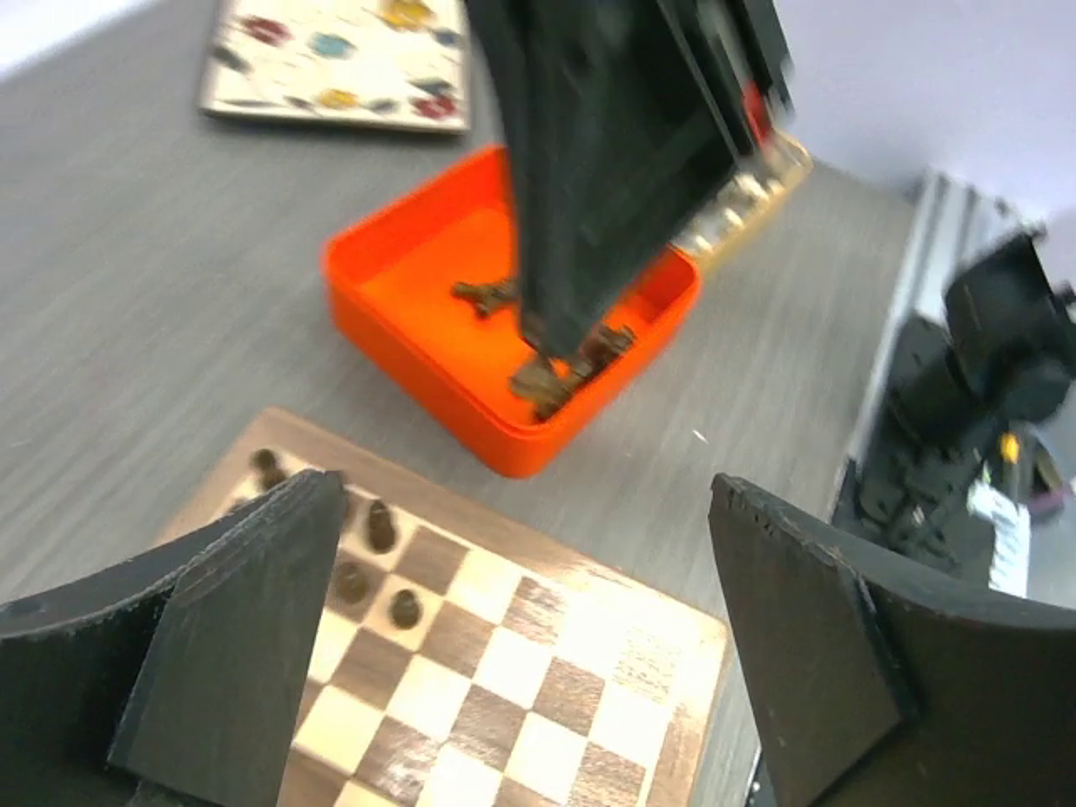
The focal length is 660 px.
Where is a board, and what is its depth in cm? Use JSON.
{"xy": [357, 63], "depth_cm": 57.3}
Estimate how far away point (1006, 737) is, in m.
0.06
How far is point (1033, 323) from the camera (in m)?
0.34
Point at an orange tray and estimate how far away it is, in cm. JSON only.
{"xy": [394, 268], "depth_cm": 47.0}
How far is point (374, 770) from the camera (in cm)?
28.9
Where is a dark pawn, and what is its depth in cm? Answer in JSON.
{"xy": [406, 609], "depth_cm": 31.7}
